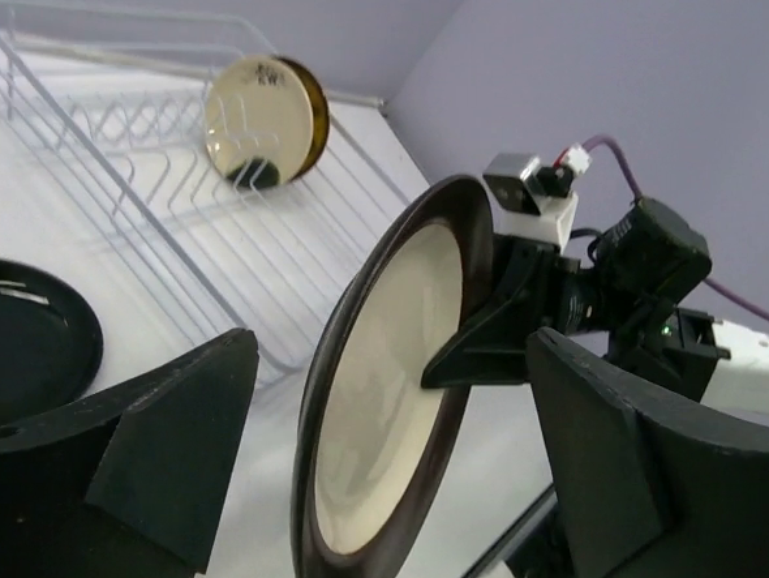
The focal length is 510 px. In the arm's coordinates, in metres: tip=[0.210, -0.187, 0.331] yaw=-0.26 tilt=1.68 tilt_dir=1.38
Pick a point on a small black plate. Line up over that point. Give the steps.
Small black plate: at (47, 338)
Where the gripper would land: (323, 404)
Error right in the image ≈ -0.121 m
Error up in the image ≈ 0.157 m
Image right, in the arm's axes = (cos(yaw), sin(yaw)) = (cos(-0.26), sin(-0.26)) = (0.966, -0.257)
Image up, in the arm's axes = (-sin(yaw), cos(yaw)) = (0.257, 0.966)
Move = error right × image right + error up × image up = -0.121 × (0.966, -0.257) + 0.157 × (0.257, 0.966) = (-0.077, 0.183) m
Target = tip + move = (0.210, -0.187) + (-0.077, 0.183) = (0.133, -0.004) m
Length of the move = √((-0.077)² + 0.183²) = 0.199 m
Lined up already (within 0.02 m)? 0.199 ≥ 0.02, so no
